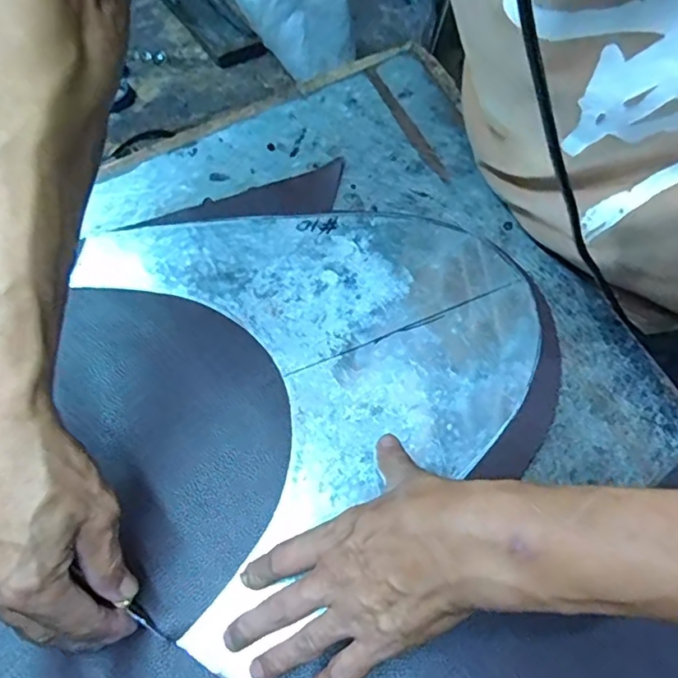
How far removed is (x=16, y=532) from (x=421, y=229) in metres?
0.344

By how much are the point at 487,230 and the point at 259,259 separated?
7.28 inches

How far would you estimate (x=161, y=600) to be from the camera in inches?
13.21

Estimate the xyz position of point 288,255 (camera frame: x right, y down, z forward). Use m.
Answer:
(-0.039, -0.065, 0.447)

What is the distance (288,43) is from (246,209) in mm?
834

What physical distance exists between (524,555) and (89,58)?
310 millimetres

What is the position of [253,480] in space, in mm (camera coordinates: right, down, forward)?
(-57, 95, 373)

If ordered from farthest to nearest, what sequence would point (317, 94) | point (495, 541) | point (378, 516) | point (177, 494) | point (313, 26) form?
point (313, 26)
point (317, 94)
point (177, 494)
point (378, 516)
point (495, 541)

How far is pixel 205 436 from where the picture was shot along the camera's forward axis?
0.391 meters

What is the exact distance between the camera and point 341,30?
1.165 meters

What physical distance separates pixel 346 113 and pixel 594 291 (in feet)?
0.856

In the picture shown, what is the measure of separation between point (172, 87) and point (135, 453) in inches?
14.73

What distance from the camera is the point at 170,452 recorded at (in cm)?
38.5

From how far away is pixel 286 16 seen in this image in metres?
1.109

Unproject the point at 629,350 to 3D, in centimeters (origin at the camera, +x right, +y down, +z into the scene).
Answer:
(21.3, 0.9, 40.9)

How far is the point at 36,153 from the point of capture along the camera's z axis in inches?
10.30

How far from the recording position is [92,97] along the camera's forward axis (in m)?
0.292

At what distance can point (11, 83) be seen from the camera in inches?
10.19

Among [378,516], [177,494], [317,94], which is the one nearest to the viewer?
[378,516]

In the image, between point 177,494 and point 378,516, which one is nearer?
point 378,516

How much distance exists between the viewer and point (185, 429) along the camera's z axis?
394mm

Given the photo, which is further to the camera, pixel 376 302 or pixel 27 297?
pixel 376 302
